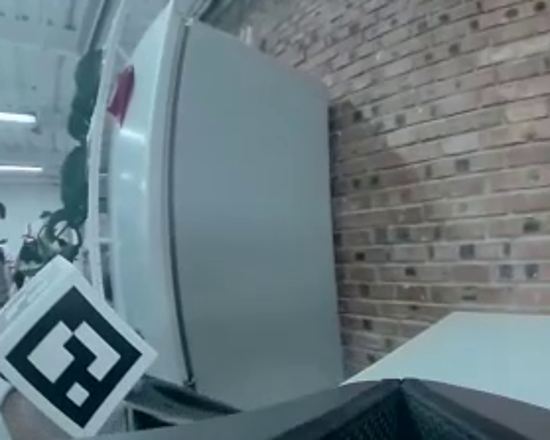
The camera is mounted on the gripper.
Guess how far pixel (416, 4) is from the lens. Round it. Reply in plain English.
29 inches, roughly.
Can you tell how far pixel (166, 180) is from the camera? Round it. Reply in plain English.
That's 26 inches.
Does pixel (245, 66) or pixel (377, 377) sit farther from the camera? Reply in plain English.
I think pixel (245, 66).
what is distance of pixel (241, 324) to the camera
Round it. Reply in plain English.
Around 29 inches.
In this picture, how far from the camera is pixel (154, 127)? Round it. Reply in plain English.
The depth is 25 inches.
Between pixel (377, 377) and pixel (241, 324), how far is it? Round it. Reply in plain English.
I get 15 inches.
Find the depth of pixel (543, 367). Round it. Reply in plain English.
Approximately 11 inches.
